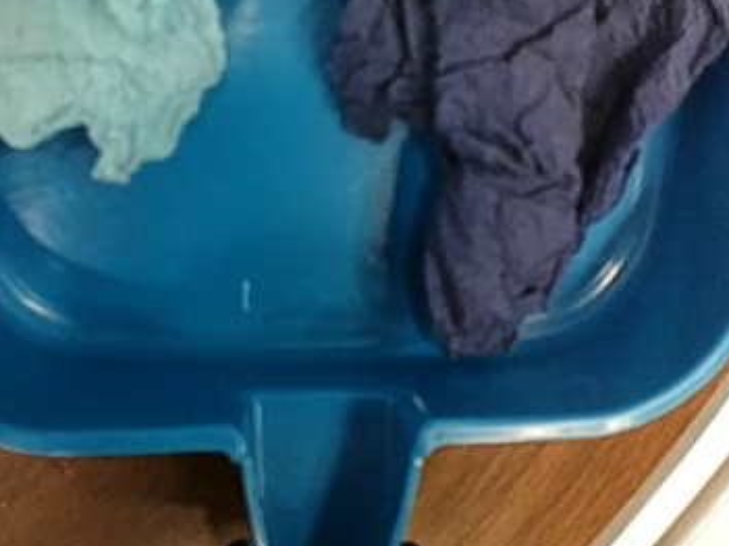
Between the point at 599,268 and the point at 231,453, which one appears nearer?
the point at 231,453

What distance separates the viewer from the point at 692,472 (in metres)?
0.12

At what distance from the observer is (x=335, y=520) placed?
0.08m

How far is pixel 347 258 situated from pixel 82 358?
0.04 metres

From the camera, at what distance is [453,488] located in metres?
0.11

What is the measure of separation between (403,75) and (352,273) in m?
0.03

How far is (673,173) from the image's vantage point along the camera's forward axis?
9.7cm

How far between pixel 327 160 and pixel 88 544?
7.4 centimetres

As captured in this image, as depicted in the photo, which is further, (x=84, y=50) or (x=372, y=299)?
(x=372, y=299)

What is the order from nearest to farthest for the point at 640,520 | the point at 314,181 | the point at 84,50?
the point at 84,50
the point at 314,181
the point at 640,520

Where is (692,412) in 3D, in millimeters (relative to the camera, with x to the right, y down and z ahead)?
(61, 26, 119)

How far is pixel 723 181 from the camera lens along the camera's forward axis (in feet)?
0.29

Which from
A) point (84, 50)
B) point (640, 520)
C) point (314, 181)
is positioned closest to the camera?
point (84, 50)

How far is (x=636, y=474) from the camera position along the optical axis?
0.12 metres

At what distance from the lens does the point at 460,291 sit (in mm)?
83

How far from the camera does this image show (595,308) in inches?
3.96

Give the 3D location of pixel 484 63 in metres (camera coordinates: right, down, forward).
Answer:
(0.014, -0.023, 0.074)

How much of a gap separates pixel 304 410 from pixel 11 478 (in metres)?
0.05

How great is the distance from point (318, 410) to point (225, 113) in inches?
1.50

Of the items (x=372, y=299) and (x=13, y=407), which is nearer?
(x=13, y=407)

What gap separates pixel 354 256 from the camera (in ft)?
0.30

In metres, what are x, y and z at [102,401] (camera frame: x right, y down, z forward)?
(-0.029, 0.015, 0.075)
